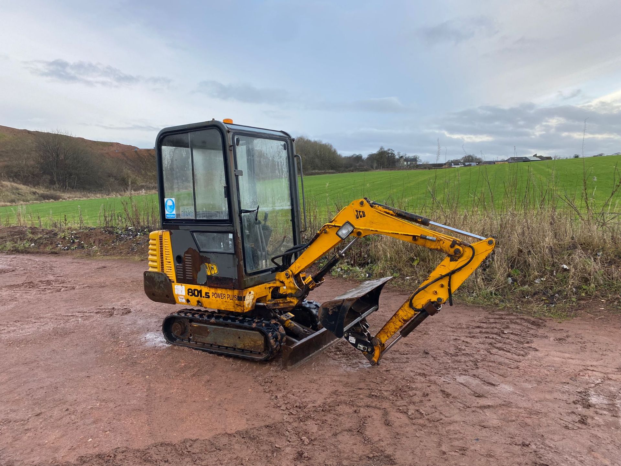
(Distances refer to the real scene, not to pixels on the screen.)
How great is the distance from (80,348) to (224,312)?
2072 millimetres

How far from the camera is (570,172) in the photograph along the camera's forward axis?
74.1 feet

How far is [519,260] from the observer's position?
7500mm

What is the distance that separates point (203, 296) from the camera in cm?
505

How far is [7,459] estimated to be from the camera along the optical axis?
328cm

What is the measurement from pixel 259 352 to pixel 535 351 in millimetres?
3247

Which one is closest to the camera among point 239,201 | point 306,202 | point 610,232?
point 239,201

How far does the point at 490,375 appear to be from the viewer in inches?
171

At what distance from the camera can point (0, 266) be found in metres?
11.7

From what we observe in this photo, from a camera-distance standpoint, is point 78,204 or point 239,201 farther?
point 78,204

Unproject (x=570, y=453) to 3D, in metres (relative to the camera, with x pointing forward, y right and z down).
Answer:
(3.03, 1.89, 1.60)

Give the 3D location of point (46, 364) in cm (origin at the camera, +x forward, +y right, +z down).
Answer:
(509, -322, 161)

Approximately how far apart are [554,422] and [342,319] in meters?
1.98

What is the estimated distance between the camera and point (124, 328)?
6.35 metres

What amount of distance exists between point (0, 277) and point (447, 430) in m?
11.3

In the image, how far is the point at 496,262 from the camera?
745 centimetres

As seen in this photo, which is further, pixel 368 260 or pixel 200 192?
pixel 368 260

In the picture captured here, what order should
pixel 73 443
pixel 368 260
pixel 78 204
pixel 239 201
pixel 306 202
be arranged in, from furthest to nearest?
pixel 78 204 → pixel 306 202 → pixel 368 260 → pixel 239 201 → pixel 73 443

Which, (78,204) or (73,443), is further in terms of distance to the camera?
(78,204)

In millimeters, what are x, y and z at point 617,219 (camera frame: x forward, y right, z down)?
(7680, 5649, -247)

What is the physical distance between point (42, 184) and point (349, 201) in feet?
164

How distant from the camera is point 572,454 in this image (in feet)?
9.88

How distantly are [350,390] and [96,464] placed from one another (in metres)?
2.24
